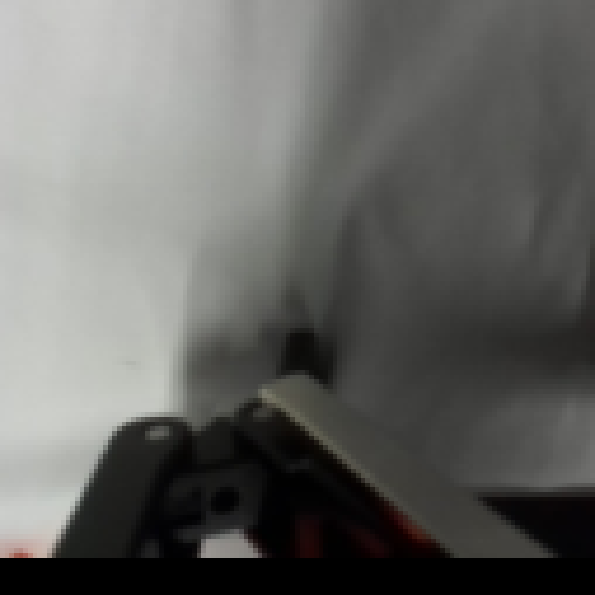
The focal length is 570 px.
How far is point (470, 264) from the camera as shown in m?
0.137

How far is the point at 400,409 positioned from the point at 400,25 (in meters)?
0.095

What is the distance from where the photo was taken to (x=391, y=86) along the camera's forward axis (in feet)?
0.419

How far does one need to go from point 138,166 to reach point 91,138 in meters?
0.012

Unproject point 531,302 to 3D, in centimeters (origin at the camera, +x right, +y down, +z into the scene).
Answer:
(6.0, 0.1, 14.0)

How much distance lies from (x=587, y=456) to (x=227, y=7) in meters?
0.147

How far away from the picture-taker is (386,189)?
134 millimetres

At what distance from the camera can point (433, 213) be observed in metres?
0.134

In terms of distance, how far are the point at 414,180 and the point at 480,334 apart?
0.044 metres

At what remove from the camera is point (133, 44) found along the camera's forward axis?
0.127 m

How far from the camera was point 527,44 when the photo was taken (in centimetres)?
12.3

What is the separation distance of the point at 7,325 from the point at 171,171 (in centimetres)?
5.6

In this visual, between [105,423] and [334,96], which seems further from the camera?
[105,423]

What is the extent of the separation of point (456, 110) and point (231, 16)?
5.5cm

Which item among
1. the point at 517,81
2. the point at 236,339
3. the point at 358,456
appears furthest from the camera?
the point at 236,339

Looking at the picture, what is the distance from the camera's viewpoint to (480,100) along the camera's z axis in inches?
5.01

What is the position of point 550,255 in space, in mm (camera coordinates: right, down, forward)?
(63, -11, 136)

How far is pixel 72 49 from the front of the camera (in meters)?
0.128

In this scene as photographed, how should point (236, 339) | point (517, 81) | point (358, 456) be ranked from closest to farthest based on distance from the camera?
point (358, 456) < point (517, 81) < point (236, 339)

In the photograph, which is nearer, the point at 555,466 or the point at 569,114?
the point at 569,114

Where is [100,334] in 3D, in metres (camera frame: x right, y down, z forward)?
(-0.048, 0.009, 0.147)

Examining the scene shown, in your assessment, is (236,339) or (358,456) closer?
(358,456)

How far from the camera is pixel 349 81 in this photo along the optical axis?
0.419 feet
